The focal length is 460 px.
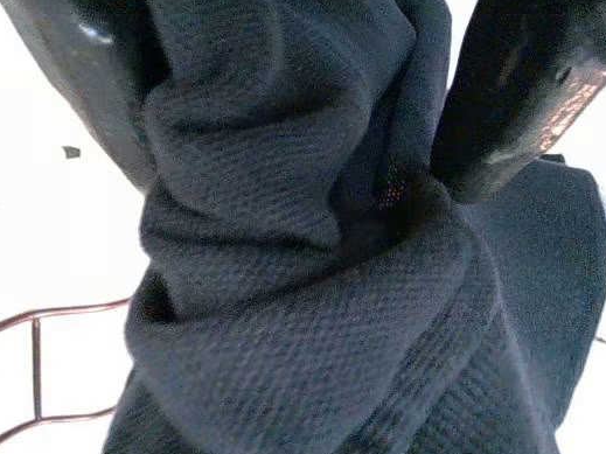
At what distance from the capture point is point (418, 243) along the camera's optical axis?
6.4 cm

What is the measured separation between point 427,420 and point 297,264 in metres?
0.027

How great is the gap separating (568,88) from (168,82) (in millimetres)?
51

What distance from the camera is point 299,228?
2.36 inches

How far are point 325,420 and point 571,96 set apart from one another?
2.09 inches

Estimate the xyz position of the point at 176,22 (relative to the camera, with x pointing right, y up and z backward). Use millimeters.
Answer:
(-15, 24, -53)

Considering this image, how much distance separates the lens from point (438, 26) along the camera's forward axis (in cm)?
11.1

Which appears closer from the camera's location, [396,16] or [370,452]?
[370,452]

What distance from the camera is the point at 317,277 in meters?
0.062

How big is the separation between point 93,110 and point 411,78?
2.38 inches

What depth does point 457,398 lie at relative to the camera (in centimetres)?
6.4

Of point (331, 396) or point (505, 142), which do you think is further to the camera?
point (505, 142)

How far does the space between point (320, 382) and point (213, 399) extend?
0.014 metres

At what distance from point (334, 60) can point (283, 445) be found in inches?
2.01

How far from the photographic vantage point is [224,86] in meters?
0.055

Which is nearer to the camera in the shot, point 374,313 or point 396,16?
point 374,313

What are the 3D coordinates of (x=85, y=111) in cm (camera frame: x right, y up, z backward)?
(-3.0, 1.6, -6.3)

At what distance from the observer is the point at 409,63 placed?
94 millimetres

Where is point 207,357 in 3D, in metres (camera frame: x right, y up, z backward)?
(-0.012, -0.016, -0.058)

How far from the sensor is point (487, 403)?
0.065m

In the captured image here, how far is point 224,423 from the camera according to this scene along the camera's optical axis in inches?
2.23
